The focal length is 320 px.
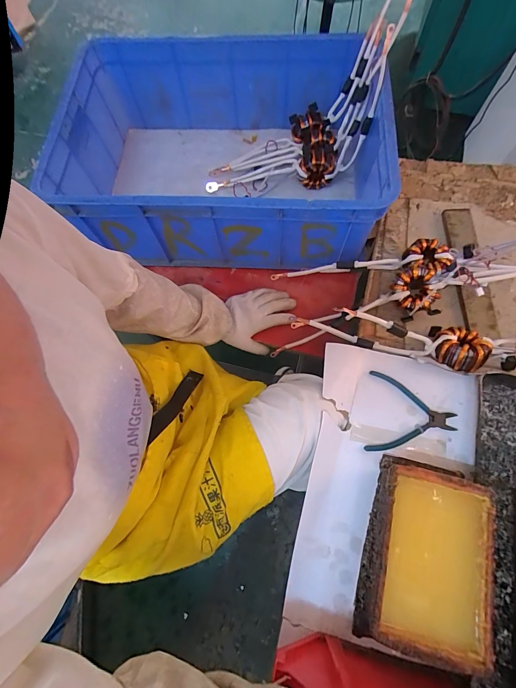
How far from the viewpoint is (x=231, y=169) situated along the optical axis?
75.2 centimetres

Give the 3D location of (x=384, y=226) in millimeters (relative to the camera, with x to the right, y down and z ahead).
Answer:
(262, -243, 666)

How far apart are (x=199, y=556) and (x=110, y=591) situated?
96.8cm

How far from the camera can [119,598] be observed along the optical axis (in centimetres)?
109.5

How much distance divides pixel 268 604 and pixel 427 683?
2.806ft

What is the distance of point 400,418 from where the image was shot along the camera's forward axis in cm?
51.4

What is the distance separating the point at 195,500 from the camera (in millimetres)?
423

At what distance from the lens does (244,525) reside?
1.169 m

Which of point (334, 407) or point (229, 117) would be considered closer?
point (334, 407)

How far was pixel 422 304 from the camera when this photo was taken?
1.833 ft

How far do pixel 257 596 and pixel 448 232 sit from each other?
1.233 meters

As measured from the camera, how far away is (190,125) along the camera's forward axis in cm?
80.6

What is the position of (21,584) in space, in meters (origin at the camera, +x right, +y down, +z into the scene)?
(-0.154, 0.157, 0.210)

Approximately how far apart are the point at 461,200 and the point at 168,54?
69.4 centimetres

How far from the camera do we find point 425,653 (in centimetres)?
36.7

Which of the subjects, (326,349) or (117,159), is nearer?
(326,349)

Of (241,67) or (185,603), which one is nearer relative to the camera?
(241,67)

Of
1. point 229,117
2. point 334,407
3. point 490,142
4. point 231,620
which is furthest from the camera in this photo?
point 490,142

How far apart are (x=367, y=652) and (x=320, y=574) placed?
0.100m

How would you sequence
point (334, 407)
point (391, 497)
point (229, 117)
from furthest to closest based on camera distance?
point (229, 117) → point (334, 407) → point (391, 497)

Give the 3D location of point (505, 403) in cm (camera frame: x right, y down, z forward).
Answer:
(39.5, 9.6, 51.4)

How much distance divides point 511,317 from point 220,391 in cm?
54.5

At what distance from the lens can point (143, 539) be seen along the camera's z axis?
42.5 centimetres
